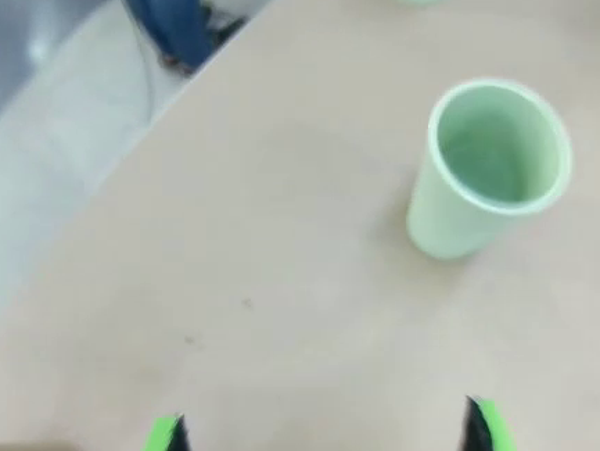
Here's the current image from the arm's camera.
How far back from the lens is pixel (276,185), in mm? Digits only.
453
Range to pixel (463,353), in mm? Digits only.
402
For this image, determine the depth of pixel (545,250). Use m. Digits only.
0.425
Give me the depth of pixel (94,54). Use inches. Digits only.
63.5
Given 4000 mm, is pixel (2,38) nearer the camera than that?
Yes.
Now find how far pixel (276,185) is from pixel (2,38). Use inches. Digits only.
73.0
